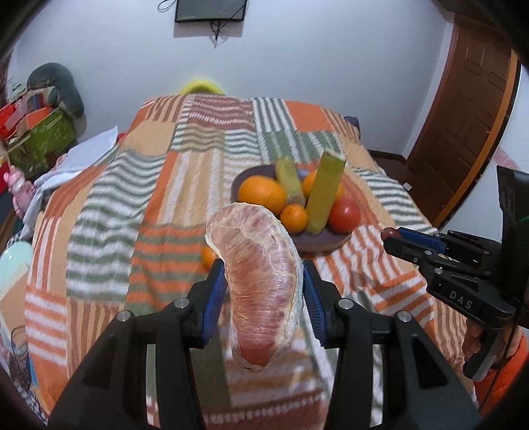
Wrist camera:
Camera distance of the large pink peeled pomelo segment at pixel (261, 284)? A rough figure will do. around 10 cm
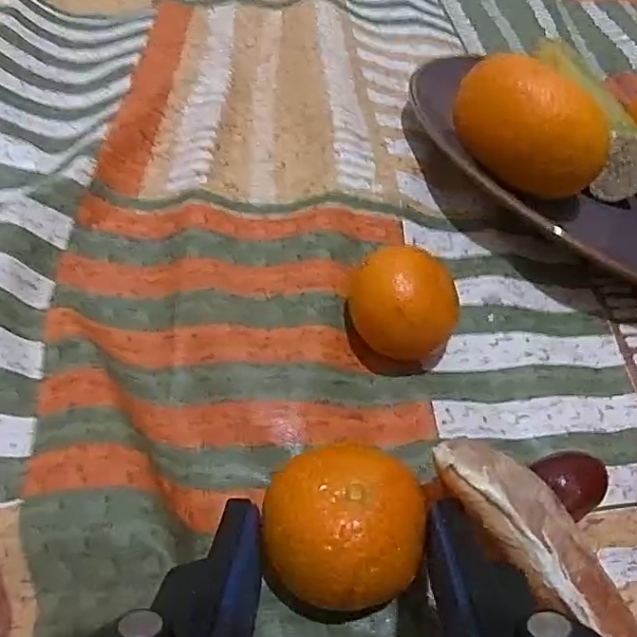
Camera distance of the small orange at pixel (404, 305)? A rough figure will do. around 16 cm
